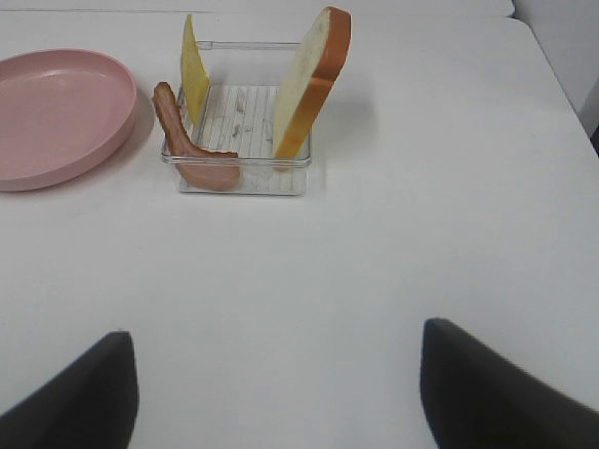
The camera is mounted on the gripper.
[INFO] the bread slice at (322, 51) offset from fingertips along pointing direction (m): 0.33
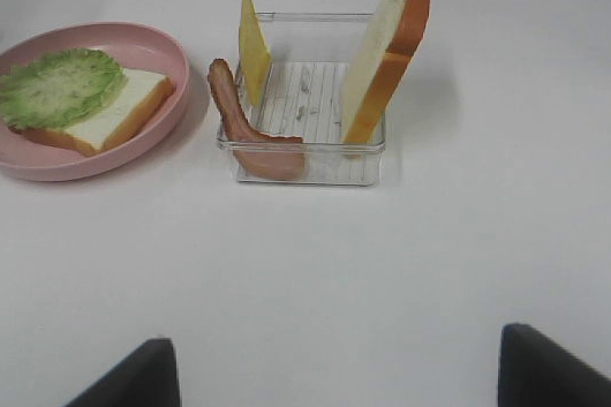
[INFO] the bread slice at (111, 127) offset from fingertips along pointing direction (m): 0.39
